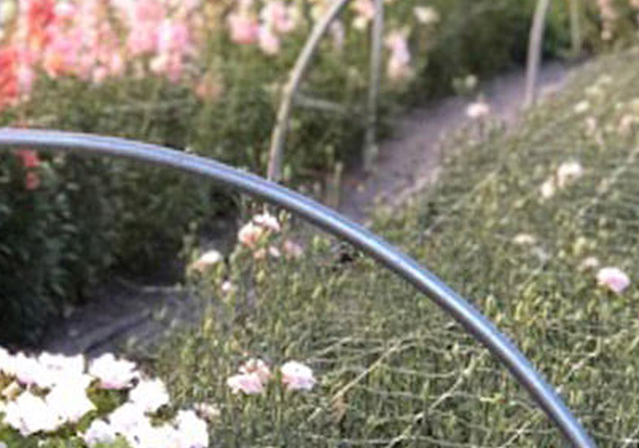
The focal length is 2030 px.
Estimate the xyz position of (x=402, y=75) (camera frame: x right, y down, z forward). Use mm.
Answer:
(303, -543, 7507)

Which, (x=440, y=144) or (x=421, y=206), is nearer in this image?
(x=421, y=206)

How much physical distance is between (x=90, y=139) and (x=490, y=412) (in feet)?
5.56

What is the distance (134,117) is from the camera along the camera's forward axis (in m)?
6.15

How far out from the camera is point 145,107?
5957 millimetres

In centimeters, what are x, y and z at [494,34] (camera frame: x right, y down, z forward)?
(76, -82, 892)

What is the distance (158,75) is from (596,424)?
2907 millimetres

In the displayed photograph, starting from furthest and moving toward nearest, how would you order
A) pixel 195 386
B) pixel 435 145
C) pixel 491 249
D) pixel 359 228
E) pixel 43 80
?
pixel 435 145, pixel 43 80, pixel 491 249, pixel 195 386, pixel 359 228

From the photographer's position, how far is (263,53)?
7128mm

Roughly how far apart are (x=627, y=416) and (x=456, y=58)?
489cm

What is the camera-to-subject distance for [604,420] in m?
3.76

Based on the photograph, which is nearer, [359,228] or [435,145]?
[359,228]

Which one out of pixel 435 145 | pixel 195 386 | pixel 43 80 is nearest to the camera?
pixel 195 386

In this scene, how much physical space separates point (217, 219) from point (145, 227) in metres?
0.55

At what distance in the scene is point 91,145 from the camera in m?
2.25

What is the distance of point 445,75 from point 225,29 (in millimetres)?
1363

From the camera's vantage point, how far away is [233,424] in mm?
3575

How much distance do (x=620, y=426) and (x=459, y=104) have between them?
4.63 meters

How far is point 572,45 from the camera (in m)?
9.13

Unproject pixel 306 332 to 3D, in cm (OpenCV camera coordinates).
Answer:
(-3, 22, 406)

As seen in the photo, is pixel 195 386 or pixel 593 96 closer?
pixel 195 386

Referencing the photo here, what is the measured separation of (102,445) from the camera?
3043 mm

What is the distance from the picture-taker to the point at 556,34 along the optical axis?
9447mm
